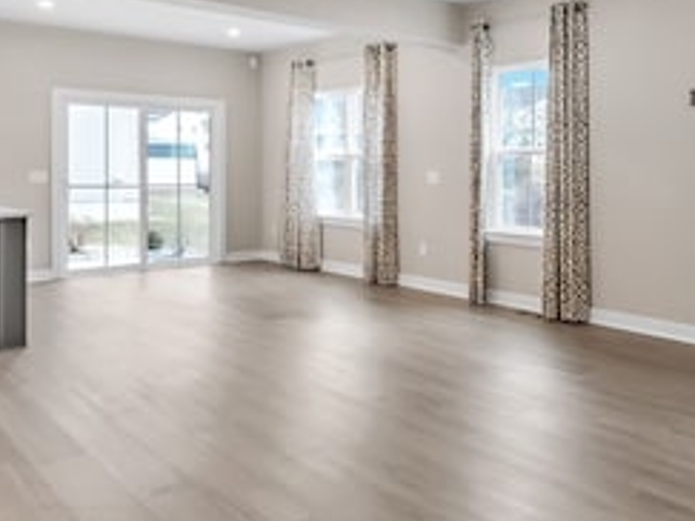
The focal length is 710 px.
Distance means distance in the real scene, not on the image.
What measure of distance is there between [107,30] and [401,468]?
7.34 metres

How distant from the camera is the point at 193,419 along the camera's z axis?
12.9 feet

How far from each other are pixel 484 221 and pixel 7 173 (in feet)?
17.8

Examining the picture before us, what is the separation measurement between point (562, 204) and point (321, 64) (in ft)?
14.2

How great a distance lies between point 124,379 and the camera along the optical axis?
15.5ft

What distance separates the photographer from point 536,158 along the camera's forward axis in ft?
21.0

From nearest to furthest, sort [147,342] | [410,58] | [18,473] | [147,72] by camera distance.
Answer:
[18,473], [147,342], [410,58], [147,72]

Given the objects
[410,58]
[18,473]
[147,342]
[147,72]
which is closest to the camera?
[18,473]

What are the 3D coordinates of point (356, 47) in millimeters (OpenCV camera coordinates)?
(157, -2595, 8402)

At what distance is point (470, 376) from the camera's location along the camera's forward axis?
14.7ft

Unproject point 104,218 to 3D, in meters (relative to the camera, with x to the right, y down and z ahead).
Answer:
(-2.85, -0.59, 9.33)

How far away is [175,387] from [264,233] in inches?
240

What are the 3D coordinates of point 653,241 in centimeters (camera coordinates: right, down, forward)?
(242, -15, 526)

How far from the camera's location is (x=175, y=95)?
31.4 ft

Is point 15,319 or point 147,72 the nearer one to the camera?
point 15,319

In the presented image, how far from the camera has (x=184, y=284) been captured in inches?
327

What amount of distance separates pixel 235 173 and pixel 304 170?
1345 millimetres

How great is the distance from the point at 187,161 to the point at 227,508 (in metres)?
7.48

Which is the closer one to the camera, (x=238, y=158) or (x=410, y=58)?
(x=410, y=58)

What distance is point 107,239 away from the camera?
9377mm

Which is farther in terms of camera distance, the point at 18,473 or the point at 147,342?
the point at 147,342

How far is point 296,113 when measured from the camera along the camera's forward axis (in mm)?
9200

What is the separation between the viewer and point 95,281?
8624 millimetres
